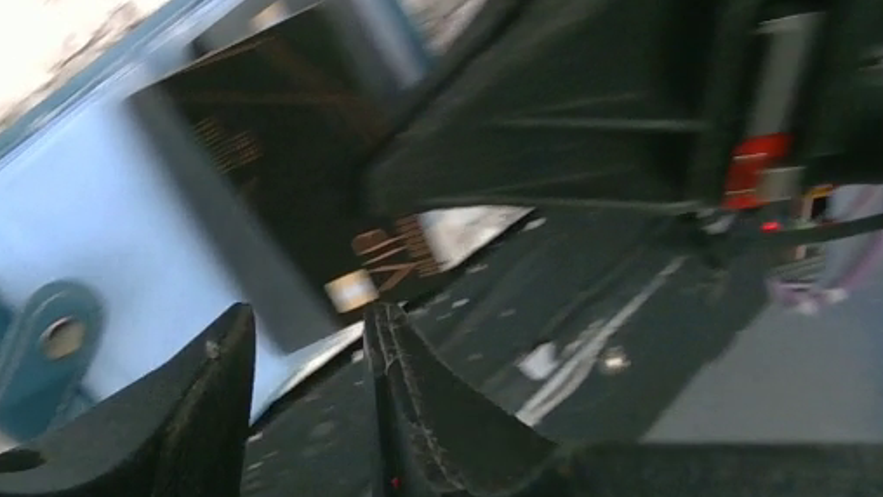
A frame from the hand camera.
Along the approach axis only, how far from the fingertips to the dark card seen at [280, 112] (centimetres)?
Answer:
About 5.9 cm
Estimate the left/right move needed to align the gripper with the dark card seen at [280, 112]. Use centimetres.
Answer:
Left by 0.8 cm
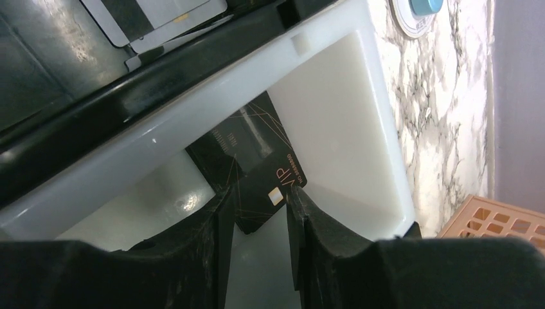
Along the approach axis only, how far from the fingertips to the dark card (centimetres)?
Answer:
About 2.7 cm
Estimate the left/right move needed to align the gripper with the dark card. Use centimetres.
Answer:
Left by 1.2 cm
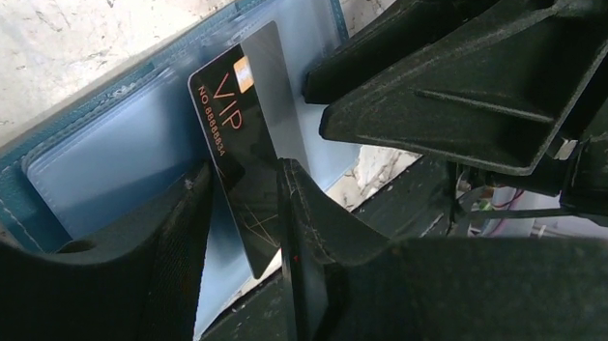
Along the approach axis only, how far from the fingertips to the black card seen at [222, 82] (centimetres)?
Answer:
About 1.6 cm
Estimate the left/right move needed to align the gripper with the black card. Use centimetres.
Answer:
Left by 0.7 cm
